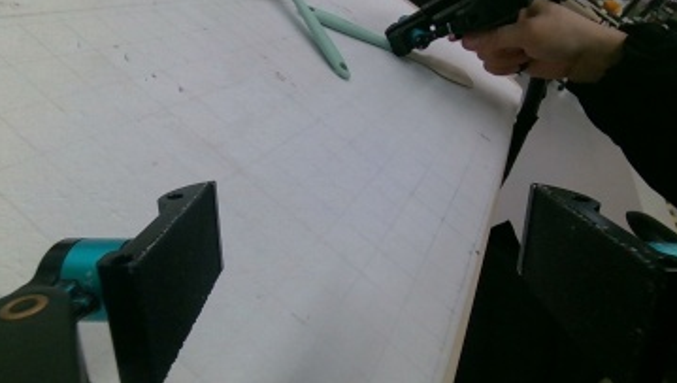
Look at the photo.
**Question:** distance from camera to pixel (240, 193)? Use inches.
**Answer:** Maybe 7.2 in.

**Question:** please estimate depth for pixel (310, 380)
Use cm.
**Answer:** I'd estimate 14.0 cm.

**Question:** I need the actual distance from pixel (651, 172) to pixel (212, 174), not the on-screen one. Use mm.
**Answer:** 421 mm

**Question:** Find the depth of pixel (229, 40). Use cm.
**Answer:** 26.7 cm from the camera.

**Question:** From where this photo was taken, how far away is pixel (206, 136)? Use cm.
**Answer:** 19.6 cm.

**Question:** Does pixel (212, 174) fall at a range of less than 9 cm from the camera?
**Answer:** Nope.

